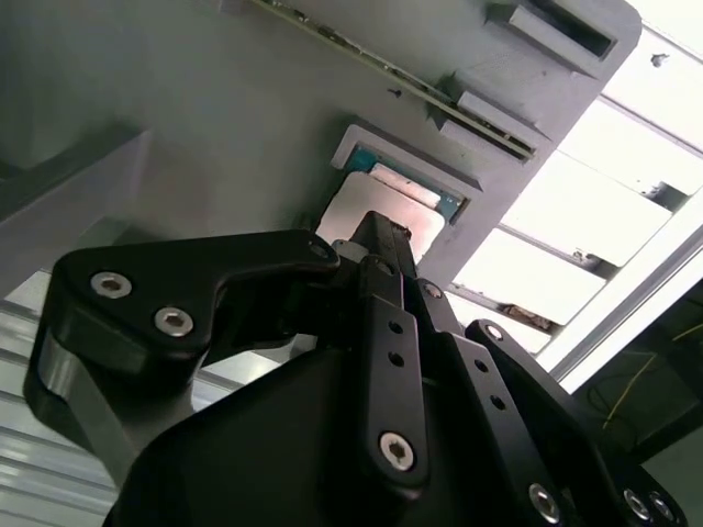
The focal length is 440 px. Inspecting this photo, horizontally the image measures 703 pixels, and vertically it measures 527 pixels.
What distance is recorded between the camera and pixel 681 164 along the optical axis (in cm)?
17.5

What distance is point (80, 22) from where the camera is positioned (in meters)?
0.151

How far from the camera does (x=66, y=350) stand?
71 millimetres

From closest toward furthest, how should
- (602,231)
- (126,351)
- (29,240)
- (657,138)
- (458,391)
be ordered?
(126,351)
(458,391)
(29,240)
(657,138)
(602,231)

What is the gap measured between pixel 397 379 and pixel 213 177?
132mm

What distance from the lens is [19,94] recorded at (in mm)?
166

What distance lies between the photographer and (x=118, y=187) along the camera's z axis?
0.548 ft

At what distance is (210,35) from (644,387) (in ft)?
5.295

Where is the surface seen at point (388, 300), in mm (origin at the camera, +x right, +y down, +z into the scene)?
(10, 10, 109)

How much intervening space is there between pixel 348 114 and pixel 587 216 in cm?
11.2

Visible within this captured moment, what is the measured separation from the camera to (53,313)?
70 millimetres

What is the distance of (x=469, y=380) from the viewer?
88mm

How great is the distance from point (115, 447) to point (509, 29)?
6.22 inches

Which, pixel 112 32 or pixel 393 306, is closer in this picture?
pixel 393 306

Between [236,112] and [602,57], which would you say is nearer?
[602,57]

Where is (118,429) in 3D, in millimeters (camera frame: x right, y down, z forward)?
(-35, 25, 64)

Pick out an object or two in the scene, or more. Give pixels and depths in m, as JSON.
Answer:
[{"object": "long narrow stick", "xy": [439, 97], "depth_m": 0.144}, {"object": "cpu", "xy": [374, 210], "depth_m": 0.167}]

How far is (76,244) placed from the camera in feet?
0.656
